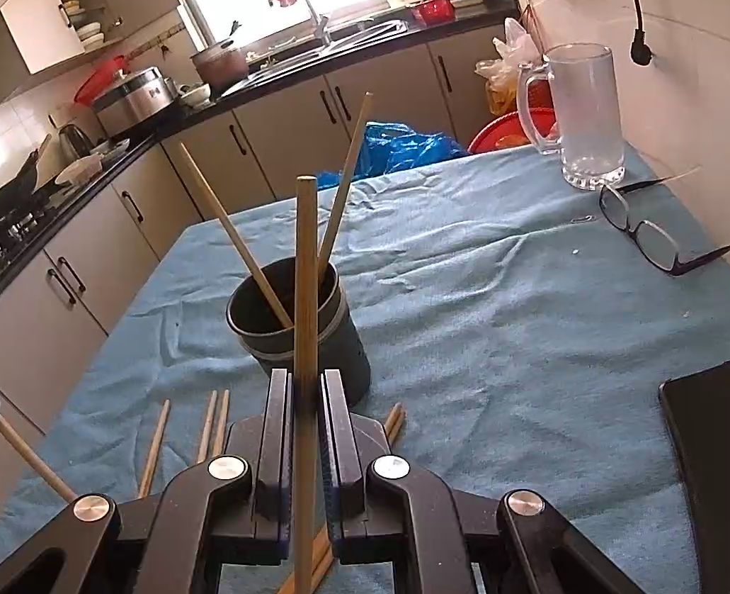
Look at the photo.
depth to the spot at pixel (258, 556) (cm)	6.7
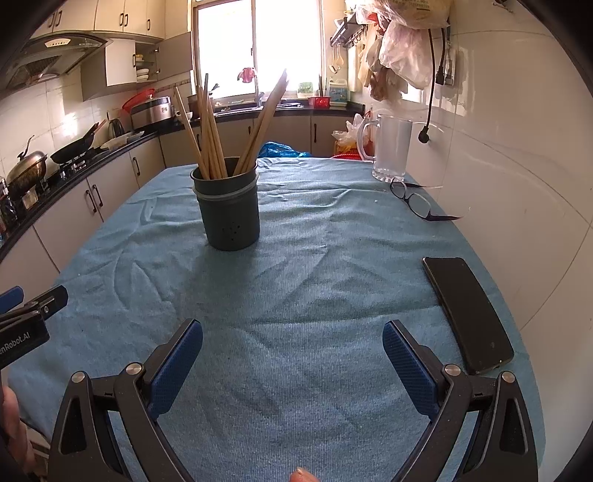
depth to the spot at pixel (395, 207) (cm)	37.3
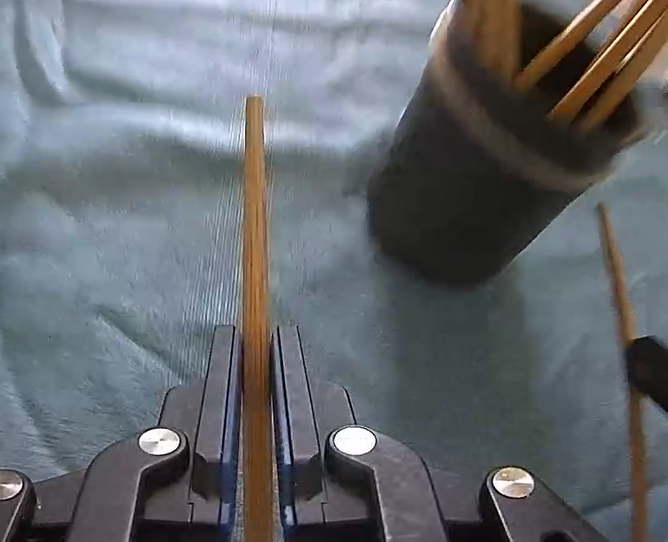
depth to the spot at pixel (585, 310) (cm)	23.3
